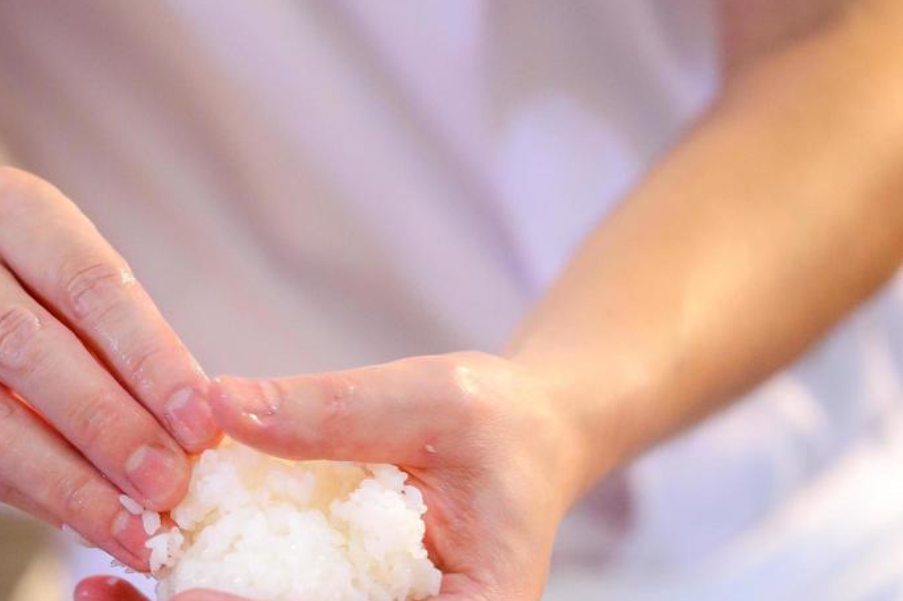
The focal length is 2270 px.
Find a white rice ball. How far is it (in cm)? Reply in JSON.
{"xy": [294, 547], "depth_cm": 60.5}
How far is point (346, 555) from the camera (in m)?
0.61
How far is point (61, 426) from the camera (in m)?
0.60
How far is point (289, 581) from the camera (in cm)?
59.4
